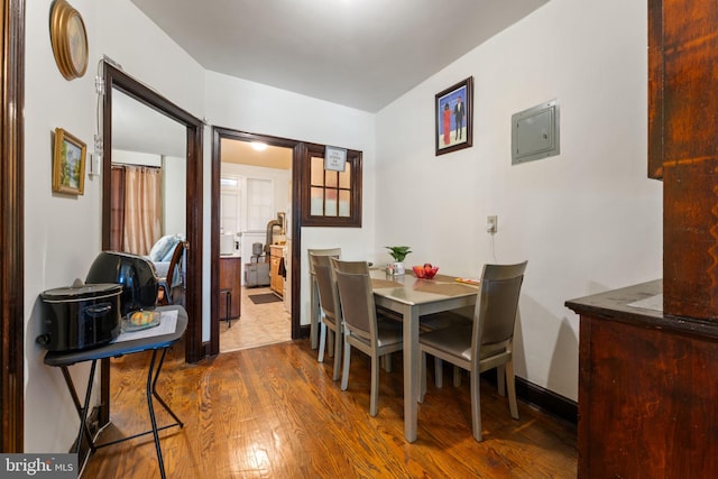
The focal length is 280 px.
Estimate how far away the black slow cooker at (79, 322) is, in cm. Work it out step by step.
Edge pixels: (41, 318), (121, 318)
Physical span: about 29.3 cm
Span in the image = 121 - 41 = 80 px
Distance = focal length * physical span / span in the image = 280 * 29.3 / 80 = 102.5 cm
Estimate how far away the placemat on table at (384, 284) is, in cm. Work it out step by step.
Edge pixels: (370, 282), (402, 285)
Physical span: about 23.2 cm
Span in the image = sqrt((402 - 370)^2 + (285 - 282)^2) = 32 px
Distance = focal length * physical span / span in the image = 280 * 23.2 / 32 = 203.0 cm
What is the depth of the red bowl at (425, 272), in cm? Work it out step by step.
Edge pixels: (412, 269), (437, 272)
Physical span: about 20.7 cm
Span in the image = sqrt((437 - 412)^2 + (272 - 269)^2) = 25 px
Distance = focal length * physical span / span in the image = 280 * 20.7 / 25 = 231.8 cm
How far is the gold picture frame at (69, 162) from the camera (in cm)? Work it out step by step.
Edge pixels: (67, 131), (66, 195)
Physical span: about 27.6 cm
Span in the image = sqrt((67 - 66)^2 + (195 - 131)^2) = 64 px
Distance = focal length * physical span / span in the image = 280 * 27.6 / 64 = 120.8 cm
